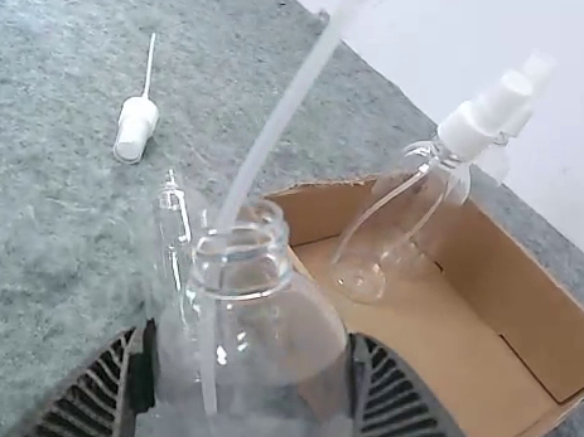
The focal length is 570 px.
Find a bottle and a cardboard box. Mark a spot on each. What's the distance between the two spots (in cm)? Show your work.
Bottle: at (381, 246), depth ≈ 34.0 cm
Cardboard box: at (498, 340), depth ≈ 34.6 cm
Difference across the image ≈ 9.2 cm
Depth difference = 34.6 - 34.0 = 0.6 cm
Total distance = √(difference across the image² + depth difference²) = √(9.2² + 0.6²) = 9.2 cm
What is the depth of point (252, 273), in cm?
11.5
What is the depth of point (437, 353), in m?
0.323
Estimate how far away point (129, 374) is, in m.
0.112
